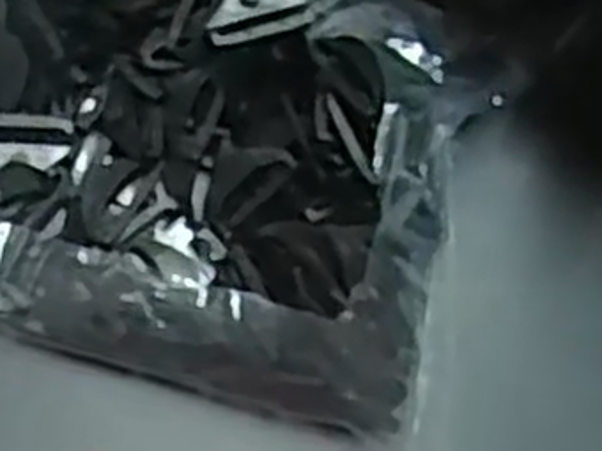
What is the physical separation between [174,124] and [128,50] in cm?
2.5

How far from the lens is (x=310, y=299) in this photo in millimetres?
351

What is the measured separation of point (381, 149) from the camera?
0.353 m

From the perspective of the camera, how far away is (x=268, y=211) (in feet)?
1.221

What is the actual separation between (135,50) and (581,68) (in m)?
0.131

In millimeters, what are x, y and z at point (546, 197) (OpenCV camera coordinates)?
(71, -8, 399)

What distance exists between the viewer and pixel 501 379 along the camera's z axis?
38.0cm

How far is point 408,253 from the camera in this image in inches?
14.13

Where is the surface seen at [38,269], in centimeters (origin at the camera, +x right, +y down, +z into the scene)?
(-7.3, 1.2, 35.3)

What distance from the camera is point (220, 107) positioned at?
1.232 ft

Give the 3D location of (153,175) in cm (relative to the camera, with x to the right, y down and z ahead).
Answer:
(-4.3, -1.4, 37.3)

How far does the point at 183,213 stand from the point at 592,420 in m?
0.130

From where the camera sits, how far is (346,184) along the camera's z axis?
0.364 metres

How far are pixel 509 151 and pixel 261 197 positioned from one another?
0.080m

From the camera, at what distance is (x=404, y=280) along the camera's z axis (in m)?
0.358

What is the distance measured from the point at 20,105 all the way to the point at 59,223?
0.037 m

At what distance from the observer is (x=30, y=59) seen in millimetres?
365
